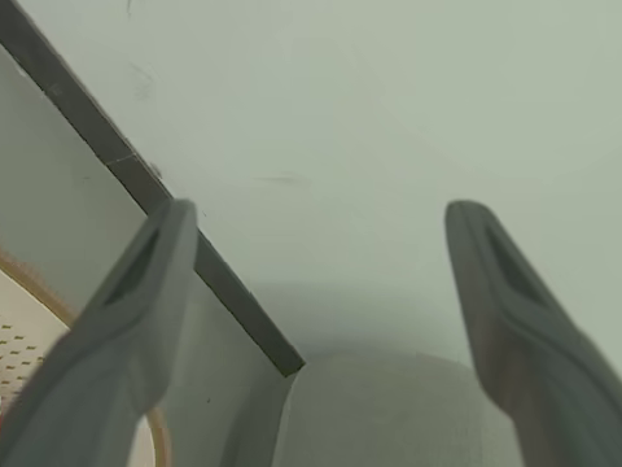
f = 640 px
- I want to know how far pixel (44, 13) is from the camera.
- around 59.0 cm
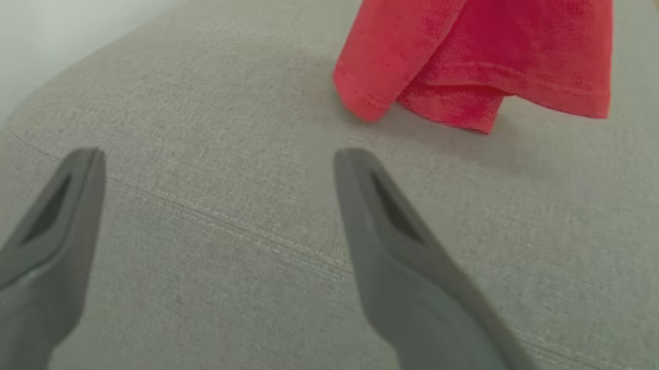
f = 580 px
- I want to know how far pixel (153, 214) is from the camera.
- around 35.5 cm
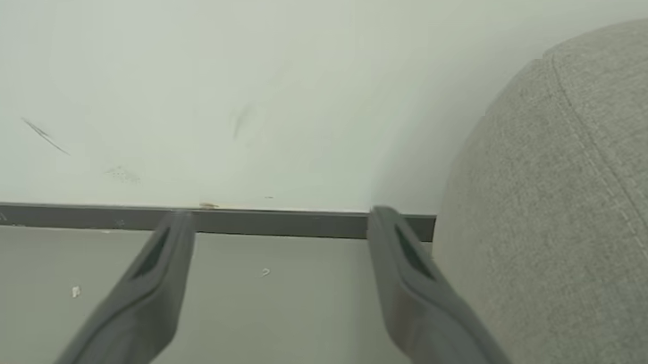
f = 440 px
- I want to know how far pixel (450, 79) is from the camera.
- around 42.1 cm
